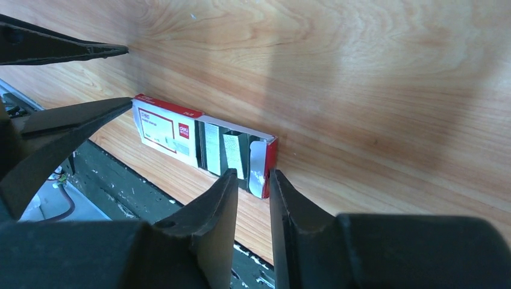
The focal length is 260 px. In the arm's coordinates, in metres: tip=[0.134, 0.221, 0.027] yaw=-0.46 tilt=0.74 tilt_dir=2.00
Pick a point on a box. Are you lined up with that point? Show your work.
Box: at (211, 144)
Spot straight below the gripper: (248, 169)
Error right in the image ≈ -0.028 m
Error up in the image ≈ 0.009 m
Image right, in the arm's axes = (cos(yaw), sin(yaw)) = (cos(-0.46), sin(-0.46)) = (0.896, -0.444)
Image up, in the arm's axes = (-sin(yaw), cos(yaw)) = (0.444, 0.896)
Move = error right × image right + error up × image up = -0.028 × (0.896, -0.444) + 0.009 × (0.444, 0.896) = (-0.021, 0.020) m
Goal = tip + move = (0.134, 0.221) + (-0.021, 0.020) = (0.113, 0.241) m
Distance to move = √((-0.021)² + 0.020²) = 0.029 m
Lined up (within 0.02 m)? 0.029 ≥ 0.02, so no
